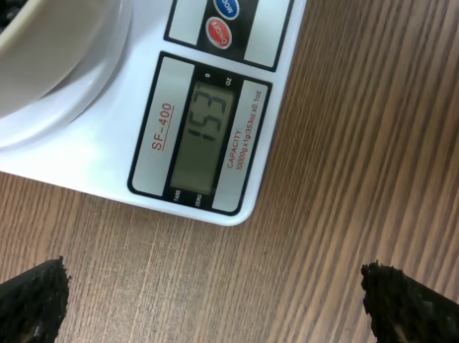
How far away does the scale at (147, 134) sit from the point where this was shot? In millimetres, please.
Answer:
151 mm
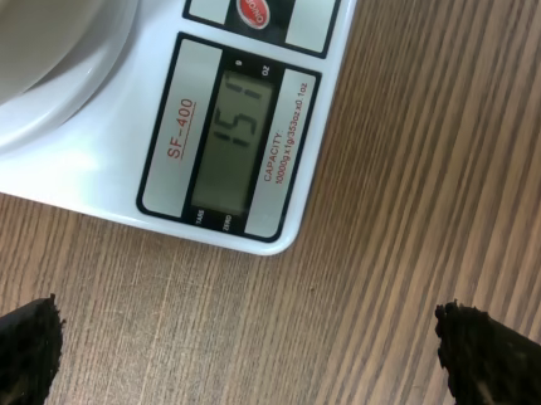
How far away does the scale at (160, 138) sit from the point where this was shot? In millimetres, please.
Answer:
150 mm
